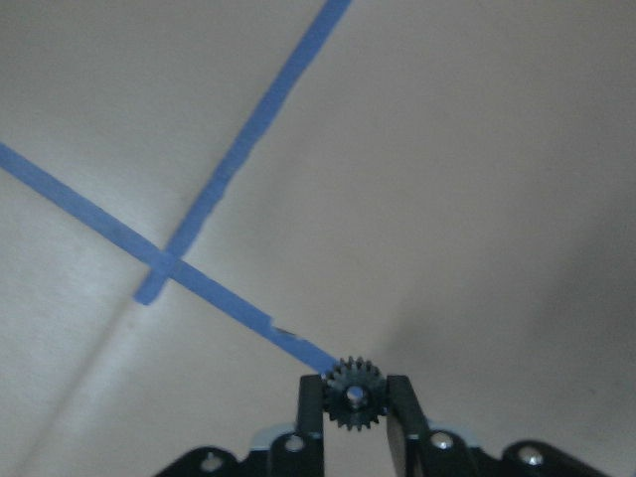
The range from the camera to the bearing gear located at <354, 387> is 147 mm.
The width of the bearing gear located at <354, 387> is 20 mm.
